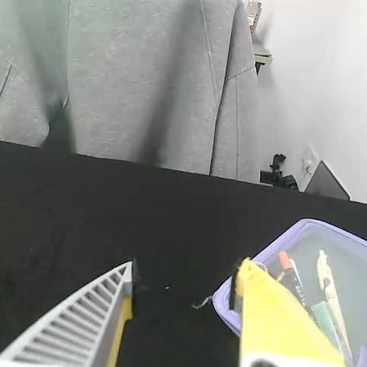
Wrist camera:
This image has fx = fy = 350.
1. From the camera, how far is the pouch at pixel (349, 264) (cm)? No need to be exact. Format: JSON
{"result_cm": 40}
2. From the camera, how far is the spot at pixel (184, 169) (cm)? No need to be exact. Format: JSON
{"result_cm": 63}
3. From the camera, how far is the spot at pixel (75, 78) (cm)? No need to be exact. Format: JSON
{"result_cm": 55}
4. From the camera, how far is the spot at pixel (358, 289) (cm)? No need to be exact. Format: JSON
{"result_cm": 37}
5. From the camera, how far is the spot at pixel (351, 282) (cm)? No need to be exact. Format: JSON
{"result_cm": 38}
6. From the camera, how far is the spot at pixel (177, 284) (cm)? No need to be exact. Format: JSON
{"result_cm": 34}
